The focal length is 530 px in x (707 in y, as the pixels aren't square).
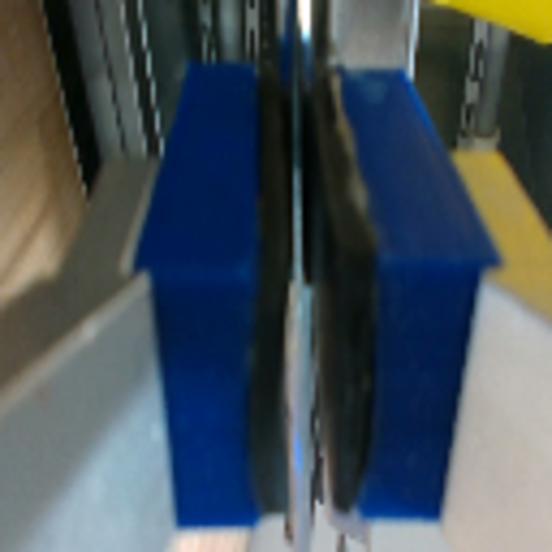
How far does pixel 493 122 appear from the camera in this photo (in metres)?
0.286

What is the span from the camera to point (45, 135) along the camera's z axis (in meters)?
0.191

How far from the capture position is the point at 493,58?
0.872ft

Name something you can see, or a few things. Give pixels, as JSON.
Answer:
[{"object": "yellow dish", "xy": [511, 15]}, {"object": "baking sheet", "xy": [299, 373]}]

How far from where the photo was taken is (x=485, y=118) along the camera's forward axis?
28.2cm
